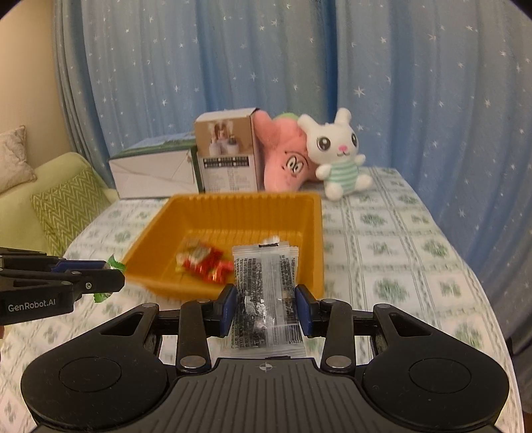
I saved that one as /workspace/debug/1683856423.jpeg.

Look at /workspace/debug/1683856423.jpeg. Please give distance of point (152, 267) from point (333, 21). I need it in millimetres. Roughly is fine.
711

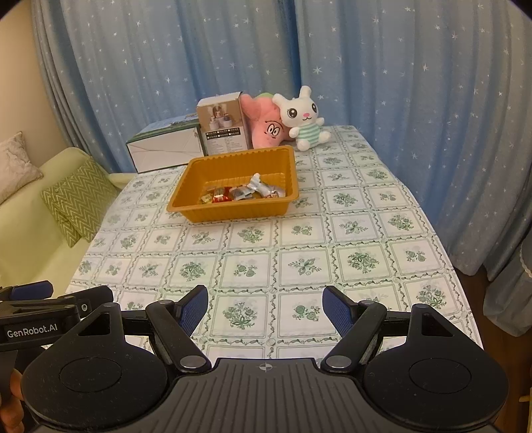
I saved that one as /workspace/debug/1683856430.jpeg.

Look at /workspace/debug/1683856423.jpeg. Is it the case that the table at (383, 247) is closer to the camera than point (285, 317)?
No

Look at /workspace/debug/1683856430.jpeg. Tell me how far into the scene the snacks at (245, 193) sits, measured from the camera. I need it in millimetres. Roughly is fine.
514

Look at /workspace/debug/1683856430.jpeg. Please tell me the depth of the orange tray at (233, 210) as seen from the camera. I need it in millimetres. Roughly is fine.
494

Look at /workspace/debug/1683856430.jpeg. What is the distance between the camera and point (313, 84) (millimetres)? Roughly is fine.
756

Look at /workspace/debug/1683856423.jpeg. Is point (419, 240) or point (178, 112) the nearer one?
point (419, 240)

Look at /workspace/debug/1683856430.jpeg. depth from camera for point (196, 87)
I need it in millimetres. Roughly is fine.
943

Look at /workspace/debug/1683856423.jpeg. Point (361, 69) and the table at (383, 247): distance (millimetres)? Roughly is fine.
469

